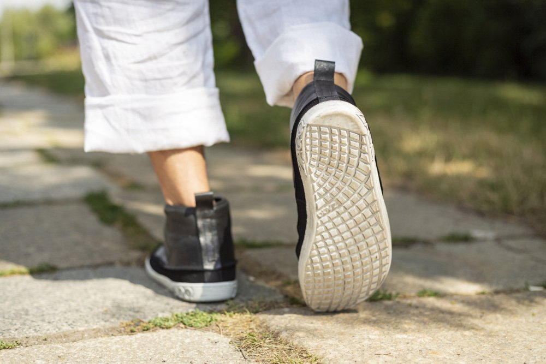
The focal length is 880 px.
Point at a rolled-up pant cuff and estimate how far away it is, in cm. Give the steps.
Position in the image: (164, 115)
Edges: (85, 125), (223, 117)
Size in pixels = √((223 - 85)² + (125 - 117)²) = 138 px
Real size ≈ 16.9 cm
Distance = focal length × real size / size in pixels = 880 × 16.9 / 138 = 107.8 cm
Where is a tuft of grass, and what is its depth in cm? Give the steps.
Position in the image: (173, 321)
Edges: (122, 326), (220, 316)
Size in pixels = √((220 - 122)² + (326 - 316)²) = 99 px
Real size ≈ 11.5 cm
Distance = focal length × real size / size in pixels = 880 × 11.5 / 99 = 102.2 cm
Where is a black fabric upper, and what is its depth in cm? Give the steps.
Position in the image: (197, 242)
Edges: (183, 281), (211, 192)
Size in pixels = √((211 - 183)² + (281 - 192)²) = 93 px
Real size ≈ 11.8 cm
Distance = focal length × real size / size in pixels = 880 × 11.8 / 93 = 111.7 cm
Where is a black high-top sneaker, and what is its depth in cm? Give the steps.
Position in the image: (336, 197)
Edges: (323, 62), (347, 306)
Size in pixels = √((347 - 323)² + (306 - 62)²) = 245 px
Real size ≈ 27.4 cm
Distance = focal length × real size / size in pixels = 880 × 27.4 / 245 = 98.4 cm
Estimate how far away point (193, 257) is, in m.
1.109
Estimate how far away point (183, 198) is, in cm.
111.4
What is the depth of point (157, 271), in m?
1.158
